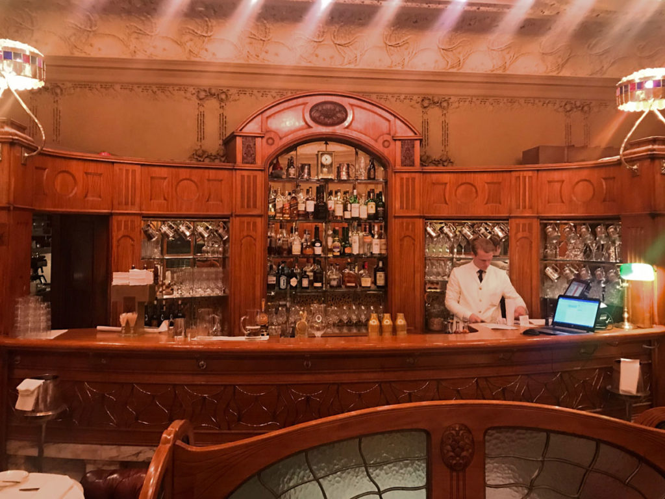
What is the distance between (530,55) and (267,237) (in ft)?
13.8

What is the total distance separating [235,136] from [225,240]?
1084 millimetres

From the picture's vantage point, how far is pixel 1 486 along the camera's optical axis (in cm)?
220

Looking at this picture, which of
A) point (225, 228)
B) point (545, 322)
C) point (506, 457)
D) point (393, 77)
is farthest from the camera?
point (393, 77)

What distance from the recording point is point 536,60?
6.54 m

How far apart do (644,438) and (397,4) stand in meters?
5.68

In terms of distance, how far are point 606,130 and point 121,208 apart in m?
5.97

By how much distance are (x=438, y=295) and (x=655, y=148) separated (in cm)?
250

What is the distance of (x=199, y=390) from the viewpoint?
3447 millimetres

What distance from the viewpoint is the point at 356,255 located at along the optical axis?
18.2ft

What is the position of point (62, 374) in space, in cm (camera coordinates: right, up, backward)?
(-188, -87, -350)

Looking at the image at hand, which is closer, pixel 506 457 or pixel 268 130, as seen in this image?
pixel 506 457

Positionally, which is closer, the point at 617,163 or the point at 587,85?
the point at 617,163

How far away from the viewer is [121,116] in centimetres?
590

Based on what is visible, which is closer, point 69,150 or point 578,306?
point 578,306

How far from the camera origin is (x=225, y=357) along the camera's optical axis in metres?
3.42

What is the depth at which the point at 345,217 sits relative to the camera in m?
5.52

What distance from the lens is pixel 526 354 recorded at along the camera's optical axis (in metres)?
3.69

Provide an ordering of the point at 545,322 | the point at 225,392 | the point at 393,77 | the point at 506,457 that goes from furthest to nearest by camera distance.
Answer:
the point at 393,77 → the point at 545,322 → the point at 225,392 → the point at 506,457

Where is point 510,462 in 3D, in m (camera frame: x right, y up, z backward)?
(0.62, -0.74, -1.76)

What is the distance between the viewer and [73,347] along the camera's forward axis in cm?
340

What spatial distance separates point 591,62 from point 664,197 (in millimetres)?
3258

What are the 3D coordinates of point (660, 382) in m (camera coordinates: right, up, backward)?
(2.63, -1.06, -4.05)
